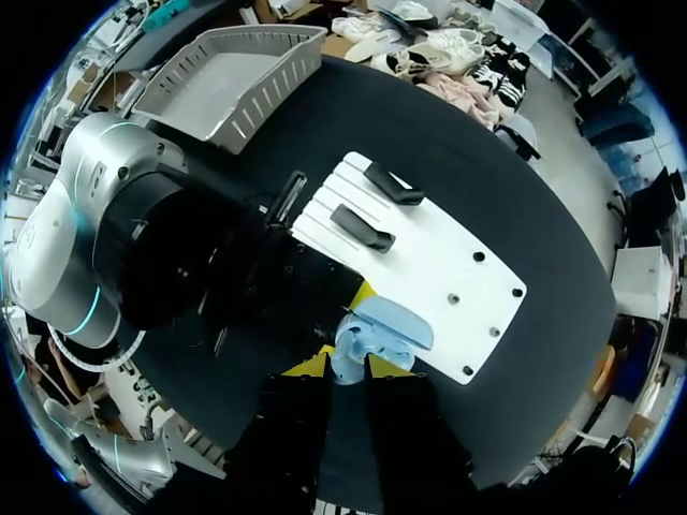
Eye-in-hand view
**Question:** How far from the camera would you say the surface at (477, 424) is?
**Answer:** 250 mm from the camera.

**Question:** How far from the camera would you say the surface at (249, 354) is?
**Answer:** 263 mm from the camera.

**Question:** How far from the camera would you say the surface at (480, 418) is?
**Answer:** 249 mm from the camera.

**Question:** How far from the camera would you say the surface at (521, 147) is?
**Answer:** 749 mm from the camera.

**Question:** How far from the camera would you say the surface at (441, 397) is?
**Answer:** 252 mm from the camera.

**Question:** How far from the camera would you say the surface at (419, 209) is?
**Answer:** 247 mm from the camera.

